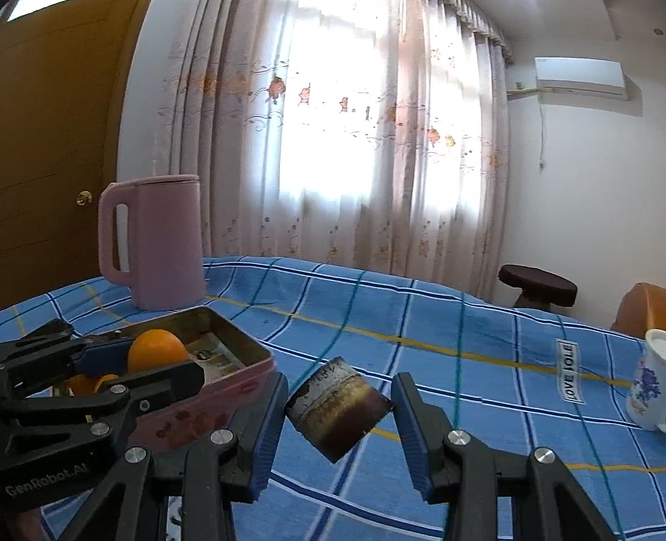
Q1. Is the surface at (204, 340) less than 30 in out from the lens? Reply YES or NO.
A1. YES

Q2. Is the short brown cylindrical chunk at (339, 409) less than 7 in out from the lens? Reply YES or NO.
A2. YES

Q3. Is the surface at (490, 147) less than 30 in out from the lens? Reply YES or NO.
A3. NO

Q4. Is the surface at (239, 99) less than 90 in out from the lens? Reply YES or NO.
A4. YES

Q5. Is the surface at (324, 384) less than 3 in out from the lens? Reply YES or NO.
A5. NO

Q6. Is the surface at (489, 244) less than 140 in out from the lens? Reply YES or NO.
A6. YES

